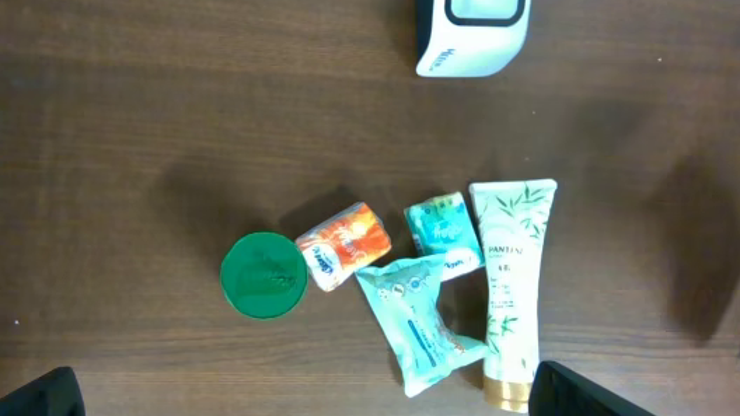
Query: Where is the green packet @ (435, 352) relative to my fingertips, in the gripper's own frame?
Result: 4.3 inches to the right / 7.9 inches down / 9.5 inches forward
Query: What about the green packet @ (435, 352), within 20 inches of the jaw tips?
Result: yes
